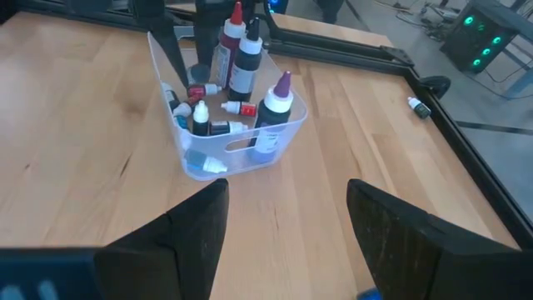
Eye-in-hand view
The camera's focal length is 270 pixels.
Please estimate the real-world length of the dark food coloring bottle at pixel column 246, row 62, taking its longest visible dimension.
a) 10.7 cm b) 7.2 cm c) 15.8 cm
a)
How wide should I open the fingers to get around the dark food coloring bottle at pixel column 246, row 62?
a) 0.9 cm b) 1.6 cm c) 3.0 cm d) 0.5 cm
c)
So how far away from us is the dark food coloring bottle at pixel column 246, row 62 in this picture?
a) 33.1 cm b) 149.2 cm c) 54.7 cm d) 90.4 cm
a)
